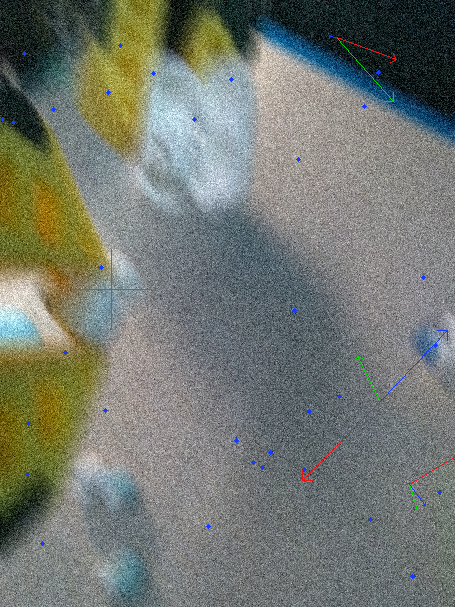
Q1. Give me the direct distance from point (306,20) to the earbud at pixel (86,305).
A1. around 0.673 m

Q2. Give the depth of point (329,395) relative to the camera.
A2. around 0.330 m

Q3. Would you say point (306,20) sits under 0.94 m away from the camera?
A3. yep

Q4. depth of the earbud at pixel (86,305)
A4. around 0.082 m

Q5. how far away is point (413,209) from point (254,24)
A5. around 0.360 m

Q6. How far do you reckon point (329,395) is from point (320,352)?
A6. around 0.040 m

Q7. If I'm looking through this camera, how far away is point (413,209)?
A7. around 0.468 m

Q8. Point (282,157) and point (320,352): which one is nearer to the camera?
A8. point (320,352)

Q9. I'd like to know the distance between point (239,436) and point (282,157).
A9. around 0.325 m

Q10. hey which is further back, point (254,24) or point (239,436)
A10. point (239,436)

